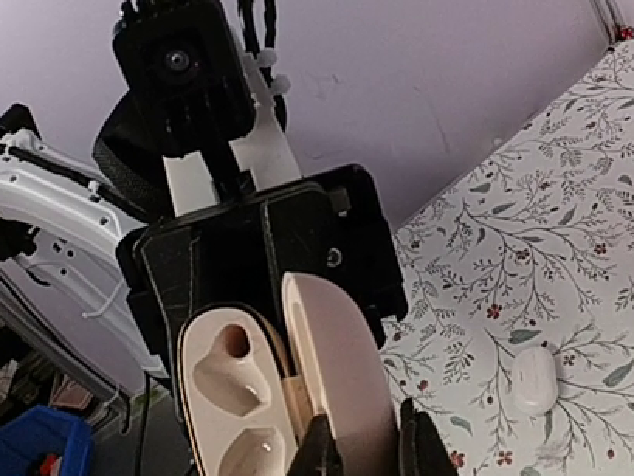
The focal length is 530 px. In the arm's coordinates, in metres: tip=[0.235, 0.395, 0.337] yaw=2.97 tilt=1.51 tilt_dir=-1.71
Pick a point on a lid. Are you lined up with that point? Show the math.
Lid: pixel (344, 372)
Going straight down, the gripper lands at: (371, 435)
Error right in the image ≈ 0.004 m
Error up in the image ≈ 0.004 m
Image right, in the arm's axes = (cos(yaw), sin(yaw)) = (cos(2.97), sin(2.97)) = (-0.985, 0.171)
Image up, in the arm's axes = (-sin(yaw), cos(yaw)) = (-0.171, -0.985)
Move = error right × image right + error up × image up = 0.004 × (-0.985, 0.171) + 0.004 × (-0.171, -0.985) = (-0.005, -0.003) m
New position = tip + move = (0.235, 0.395) + (-0.005, -0.003) = (0.230, 0.392) m
Distance to move = √((-0.005)² + (-0.003)²) = 0.006 m
Lined up (within 0.02 m)? 0.006 < 0.02, so yes
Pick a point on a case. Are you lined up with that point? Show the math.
Case: pixel (237, 416)
Going straight down, the gripper lands at: (371, 435)
Error right in the image ≈ -0.022 m
Error up in the image ≈ 0.004 m
Image right, in the arm's axes = (cos(yaw), sin(yaw)) = (cos(2.97), sin(2.97)) = (-0.985, 0.171)
Image up, in the arm's axes = (-sin(yaw), cos(yaw)) = (-0.171, -0.985)
Move = error right × image right + error up × image up = -0.022 × (-0.985, 0.171) + 0.004 × (-0.171, -0.985) = (0.021, -0.008) m
New position = tip + move = (0.235, 0.395) + (0.021, -0.008) = (0.256, 0.387) m
Distance to move = √(0.021² + (-0.008)²) = 0.022 m
Lined up (within 0.02 m)? 0.022 ≥ 0.02, so no
